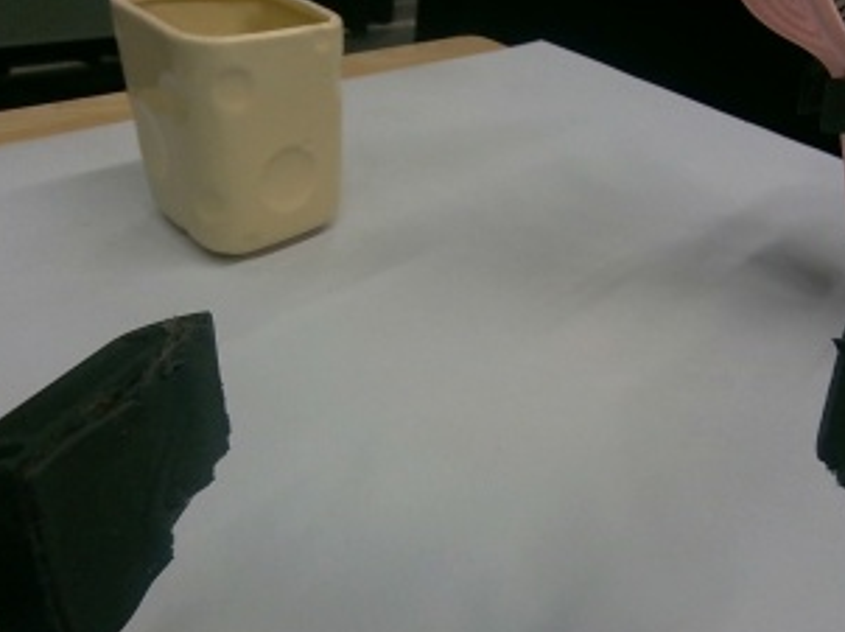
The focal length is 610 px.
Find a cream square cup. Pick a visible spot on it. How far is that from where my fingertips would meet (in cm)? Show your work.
Where the fingertips would meet: at (516, 356), depth ≈ 11.4 cm
Cream square cup: at (230, 46), depth ≈ 24.3 cm
Ahead = object depth - fingertip depth = 24.3 - 11.4 = 12.9 cm
Right of the fingertips ≈ -10.4 cm
Down from the fingertips ≈ -11.7 cm
Distance = √(ahead² + right² + down²) = √(12.9² + (-10.4)² + (-11.7)²) = 20.3 cm
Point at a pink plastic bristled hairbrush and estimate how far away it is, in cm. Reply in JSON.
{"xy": [804, 9], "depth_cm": 24.2}
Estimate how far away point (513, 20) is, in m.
1.394
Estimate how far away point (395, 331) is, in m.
0.288
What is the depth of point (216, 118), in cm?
25.7
